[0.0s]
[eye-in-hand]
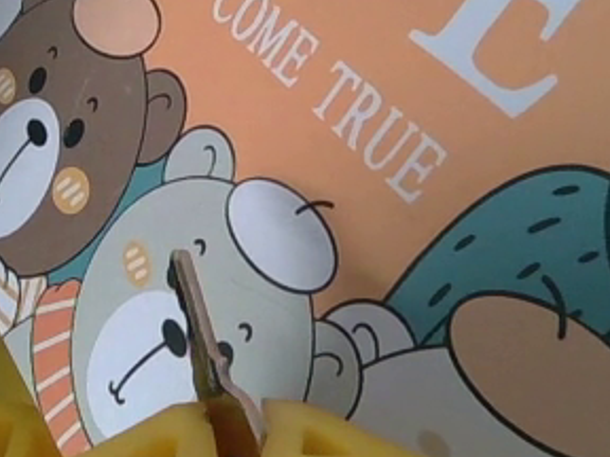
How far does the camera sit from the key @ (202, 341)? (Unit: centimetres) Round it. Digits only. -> 10
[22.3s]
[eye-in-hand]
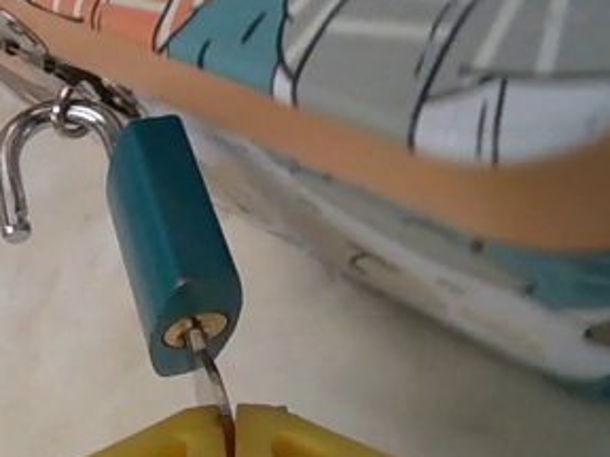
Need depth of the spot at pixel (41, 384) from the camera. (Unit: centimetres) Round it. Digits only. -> 16
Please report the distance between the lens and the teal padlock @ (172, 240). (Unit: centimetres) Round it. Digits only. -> 9
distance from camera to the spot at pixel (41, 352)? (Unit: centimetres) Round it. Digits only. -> 16
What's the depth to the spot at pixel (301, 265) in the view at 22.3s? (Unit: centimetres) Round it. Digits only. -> 15
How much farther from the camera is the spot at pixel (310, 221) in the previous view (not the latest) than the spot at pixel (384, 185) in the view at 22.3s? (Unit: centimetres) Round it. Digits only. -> 3
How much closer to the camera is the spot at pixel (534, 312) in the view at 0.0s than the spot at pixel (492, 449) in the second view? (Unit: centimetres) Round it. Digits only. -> 4
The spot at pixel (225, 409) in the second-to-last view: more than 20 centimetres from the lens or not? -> no
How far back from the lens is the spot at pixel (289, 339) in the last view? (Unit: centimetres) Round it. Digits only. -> 14
